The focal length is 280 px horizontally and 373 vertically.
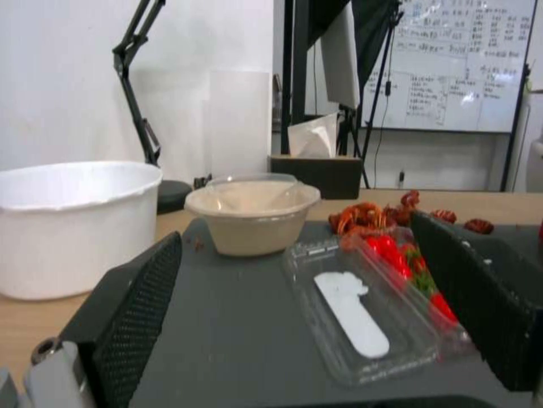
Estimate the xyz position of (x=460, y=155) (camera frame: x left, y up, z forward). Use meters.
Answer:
(-1.982, 0.399, 2.865)

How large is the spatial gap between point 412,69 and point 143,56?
241.0 centimetres

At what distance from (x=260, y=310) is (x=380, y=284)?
0.483ft

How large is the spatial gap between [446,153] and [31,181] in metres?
3.30

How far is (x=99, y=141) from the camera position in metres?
0.74

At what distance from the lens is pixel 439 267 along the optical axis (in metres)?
0.10

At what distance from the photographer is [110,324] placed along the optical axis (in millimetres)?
72

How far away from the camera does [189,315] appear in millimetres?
297

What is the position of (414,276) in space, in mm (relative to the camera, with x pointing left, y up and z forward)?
(-173, -63, 331)

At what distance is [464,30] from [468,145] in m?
0.90

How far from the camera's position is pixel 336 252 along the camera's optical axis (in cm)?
40.9

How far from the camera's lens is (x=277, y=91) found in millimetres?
2420

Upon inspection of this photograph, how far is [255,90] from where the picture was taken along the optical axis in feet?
2.23

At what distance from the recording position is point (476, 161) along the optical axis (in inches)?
114.22

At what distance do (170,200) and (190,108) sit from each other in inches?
9.44

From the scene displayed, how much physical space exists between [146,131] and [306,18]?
20.63 inches

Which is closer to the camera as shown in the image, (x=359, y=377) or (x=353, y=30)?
(x=359, y=377)

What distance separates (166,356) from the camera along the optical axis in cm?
24.7

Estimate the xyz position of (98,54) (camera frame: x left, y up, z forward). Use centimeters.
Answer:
(44.1, 29.0, 69.6)

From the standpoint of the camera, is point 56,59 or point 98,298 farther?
point 56,59

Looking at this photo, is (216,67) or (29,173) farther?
(216,67)

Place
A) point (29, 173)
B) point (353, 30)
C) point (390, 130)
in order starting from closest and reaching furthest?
point (29, 173), point (353, 30), point (390, 130)

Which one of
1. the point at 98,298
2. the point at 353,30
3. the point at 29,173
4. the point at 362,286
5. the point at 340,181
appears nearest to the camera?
the point at 98,298
